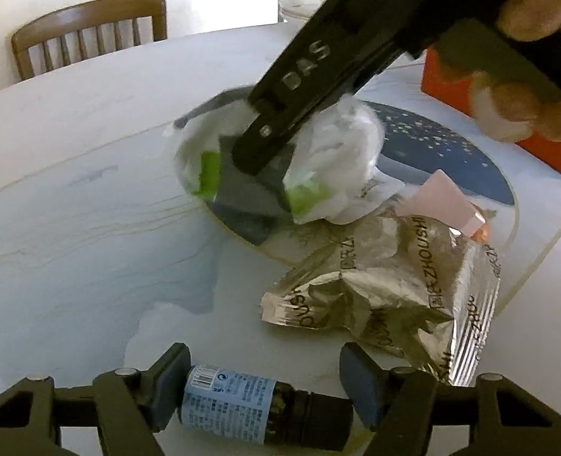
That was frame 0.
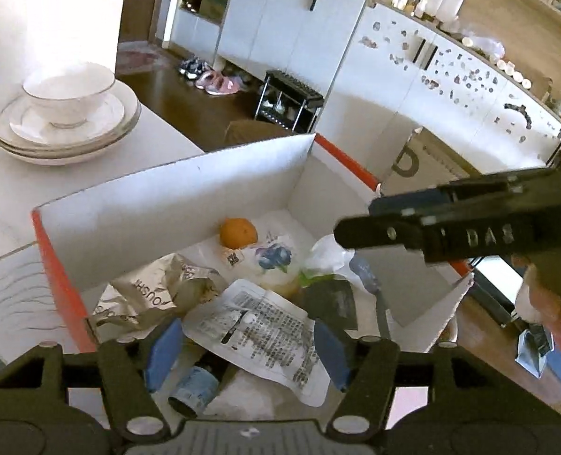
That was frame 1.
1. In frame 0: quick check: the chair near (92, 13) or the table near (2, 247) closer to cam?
The table
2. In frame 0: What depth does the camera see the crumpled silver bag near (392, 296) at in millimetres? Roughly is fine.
148 millimetres
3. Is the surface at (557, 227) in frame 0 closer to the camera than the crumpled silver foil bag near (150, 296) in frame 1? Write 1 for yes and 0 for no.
0
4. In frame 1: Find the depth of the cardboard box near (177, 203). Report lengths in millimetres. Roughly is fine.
289 millimetres
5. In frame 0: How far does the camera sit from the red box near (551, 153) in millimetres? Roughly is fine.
316 millimetres
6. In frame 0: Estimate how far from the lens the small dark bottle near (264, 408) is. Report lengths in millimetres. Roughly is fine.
120 millimetres
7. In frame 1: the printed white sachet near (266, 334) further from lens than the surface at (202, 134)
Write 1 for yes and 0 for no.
0
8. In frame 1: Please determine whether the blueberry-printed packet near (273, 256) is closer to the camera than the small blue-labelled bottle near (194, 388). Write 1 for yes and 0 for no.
0
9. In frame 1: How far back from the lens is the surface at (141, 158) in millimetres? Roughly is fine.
416 millimetres
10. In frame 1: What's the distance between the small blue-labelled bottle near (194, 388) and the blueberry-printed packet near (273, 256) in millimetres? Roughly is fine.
128 millimetres
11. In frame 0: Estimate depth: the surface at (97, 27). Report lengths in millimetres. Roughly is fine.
981 millimetres
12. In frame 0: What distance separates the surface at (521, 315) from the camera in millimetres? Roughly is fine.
190 millimetres
